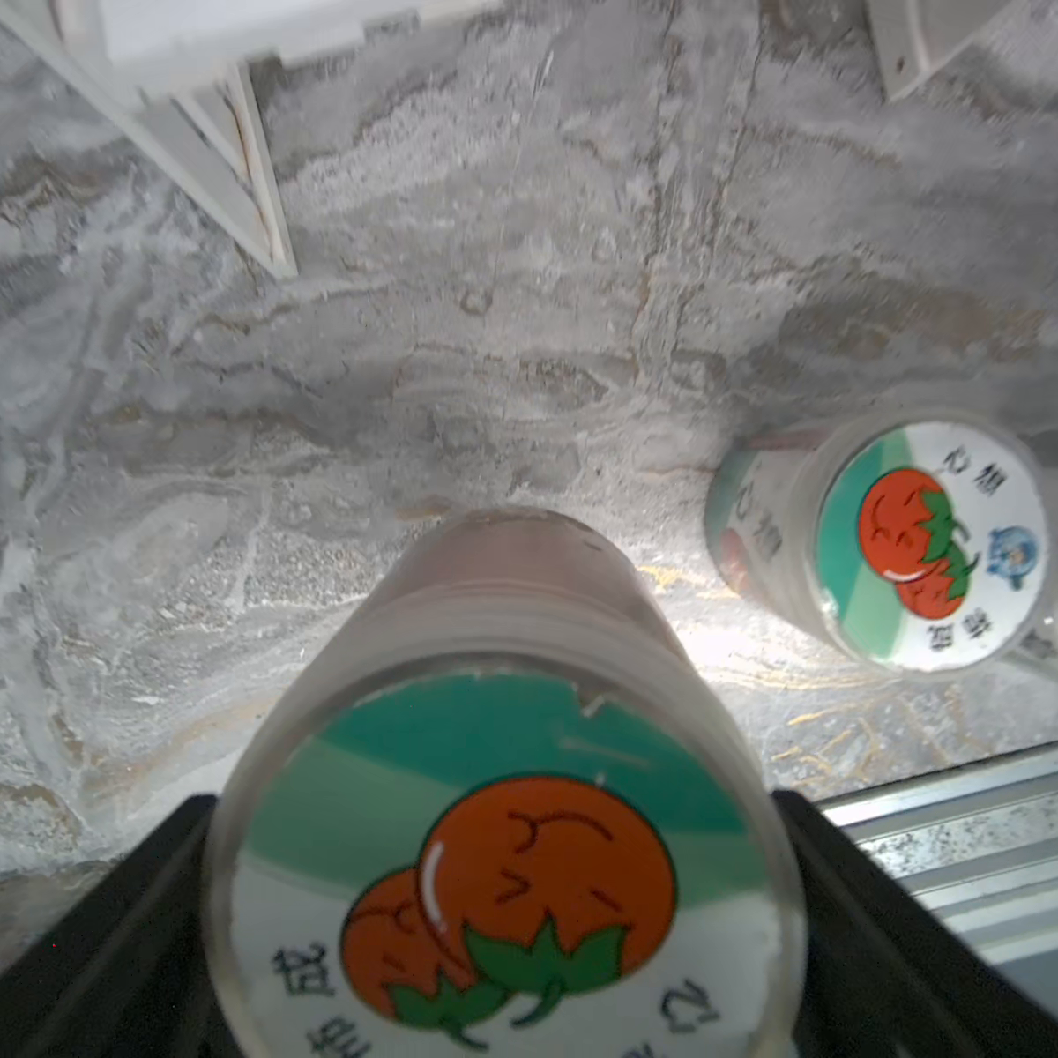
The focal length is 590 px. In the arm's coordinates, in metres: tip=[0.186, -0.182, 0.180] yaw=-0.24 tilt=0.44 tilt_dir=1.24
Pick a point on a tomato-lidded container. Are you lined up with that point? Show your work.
Tomato-lidded container: at (504, 861)
Where the gripper would land: (496, 831)
Offset right in the picture ≈ 0.000 m
Offset up in the picture ≈ 0.005 m, after correcting for the viewing angle (in raw pixels, the point is below the landing spot)
Picture right, in the arm's axes = (cos(yaw), sin(yaw)) = (cos(-0.24), sin(-0.24)) = (0.971, -0.238)
Picture up, in the arm's axes = (-sin(yaw), cos(yaw)) = (0.238, 0.971)
Move = offset right × picture right + offset up × picture up = 0.000 × (0.971, -0.238) + 0.005 × (0.238, 0.971) = (0.001, 0.005) m
Target = tip + move = (0.186, -0.182) + (0.001, 0.005) = (0.187, -0.177) m
Length of the move = √(0.001² + 0.005²) = 0.005 m
Lined up (within 0.02 m)? 0.005 < 0.02, so yes
